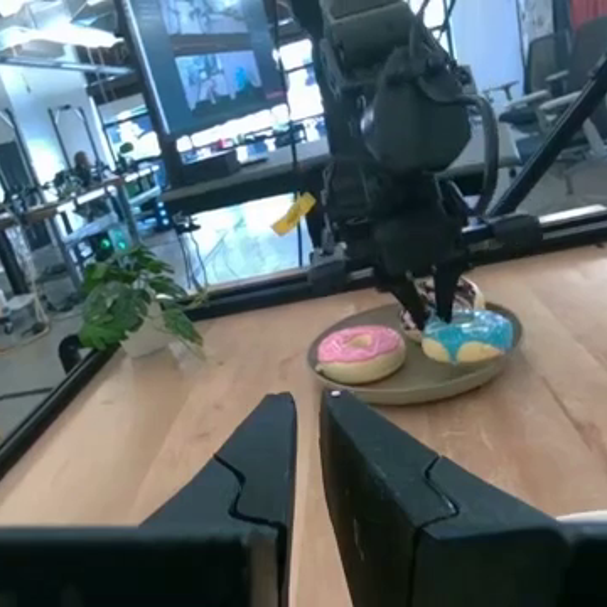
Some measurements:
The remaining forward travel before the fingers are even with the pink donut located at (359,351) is 36.2cm.
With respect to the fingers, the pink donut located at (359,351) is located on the right.
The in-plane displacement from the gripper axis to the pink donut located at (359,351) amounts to 8.9cm right and 15.2cm down.
